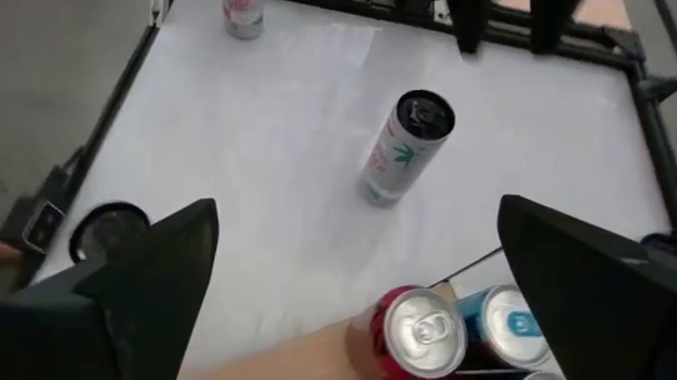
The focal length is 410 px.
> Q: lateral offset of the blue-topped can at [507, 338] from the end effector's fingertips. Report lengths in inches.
4.3 in to the right.
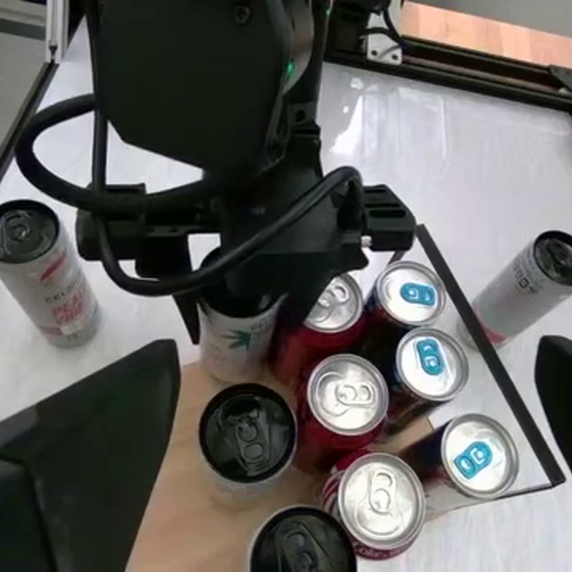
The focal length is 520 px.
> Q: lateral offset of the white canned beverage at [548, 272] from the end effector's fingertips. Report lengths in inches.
7.4 in to the right.
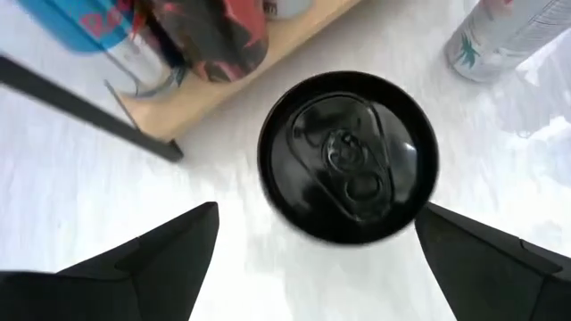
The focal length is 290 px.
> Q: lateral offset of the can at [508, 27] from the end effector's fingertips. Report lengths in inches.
5.4 in to the right.
